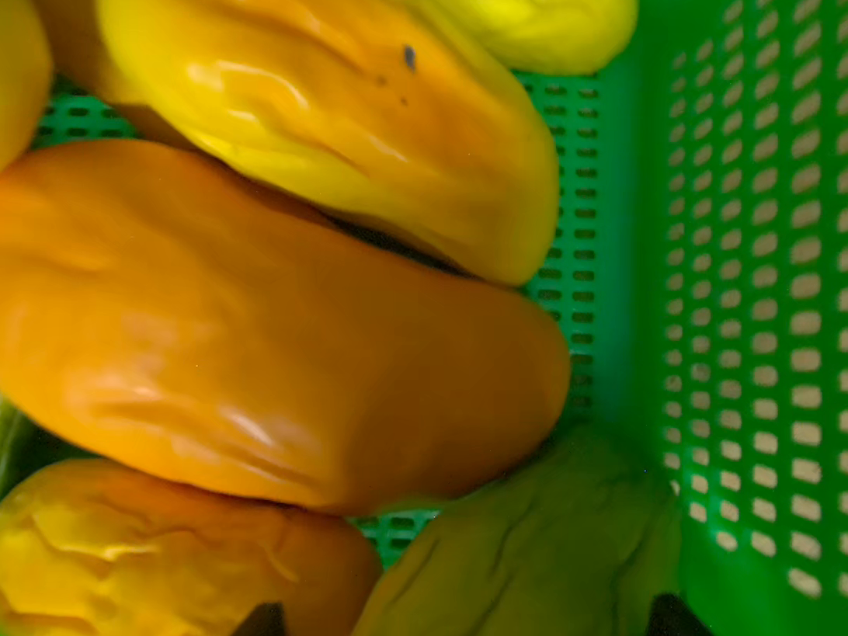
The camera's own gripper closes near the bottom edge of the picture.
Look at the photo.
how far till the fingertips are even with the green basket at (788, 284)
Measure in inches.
The green basket at (788, 284): 1.8 inches.

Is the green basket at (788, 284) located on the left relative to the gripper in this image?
no

